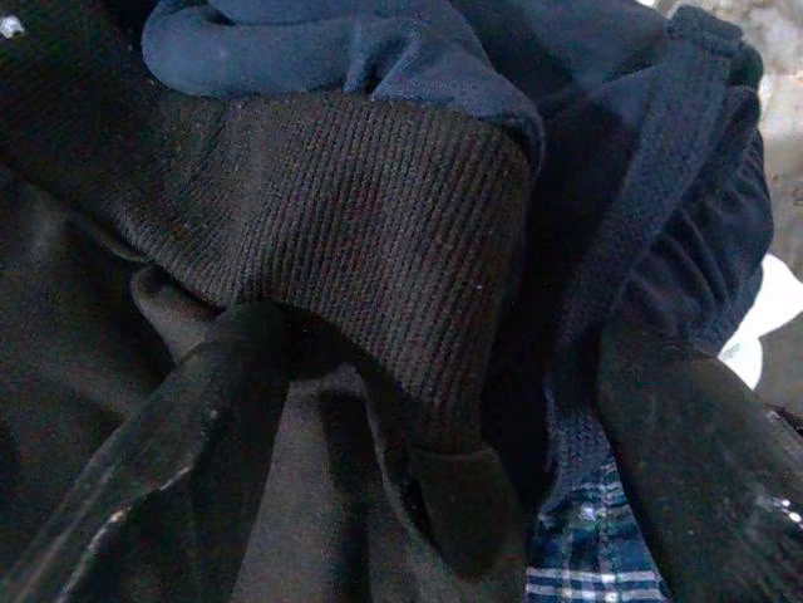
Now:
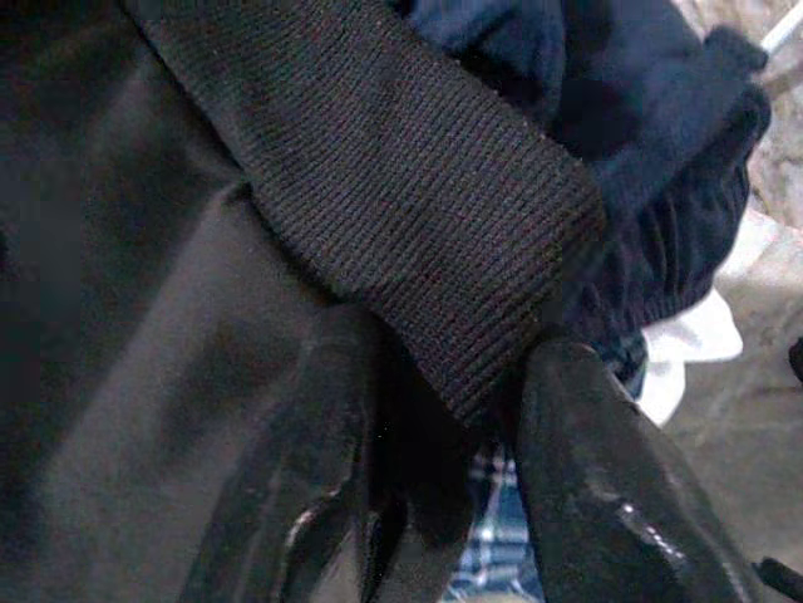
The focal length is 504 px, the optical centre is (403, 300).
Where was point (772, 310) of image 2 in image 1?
[796, 165]
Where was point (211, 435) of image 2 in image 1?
out of view
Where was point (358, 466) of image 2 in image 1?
on the gripper
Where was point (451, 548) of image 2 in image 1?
on the gripper
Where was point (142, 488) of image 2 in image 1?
out of view
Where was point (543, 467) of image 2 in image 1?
on the gripper
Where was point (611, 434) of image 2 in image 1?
on the gripper
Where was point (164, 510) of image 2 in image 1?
out of view
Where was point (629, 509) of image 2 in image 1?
on the gripper
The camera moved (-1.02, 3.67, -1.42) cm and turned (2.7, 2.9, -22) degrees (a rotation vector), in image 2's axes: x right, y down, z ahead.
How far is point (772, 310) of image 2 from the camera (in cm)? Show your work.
In image 1: (796, 165)
Lens distortion: small
Without the rotation = (796, 165) rotated by (-2.7, -2.9, 22) degrees = (772, 339)
Parallax in y = 339 - 310 = 29 px
Pixels from centre = 339 - 300 = 39 px
Depth = (focal length * move down - pixels from centre * move ahead) / parallax = (504 * 3.67 - 39 * (-1.42)) / 29 = (1849.68 - (-55.38)) / 29 = 1905.06 / 29 = 65.7 cm
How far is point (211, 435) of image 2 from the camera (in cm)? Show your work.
In image 1: out of view, so can't triangulate
Depth by eye ≈ 9.9 cm
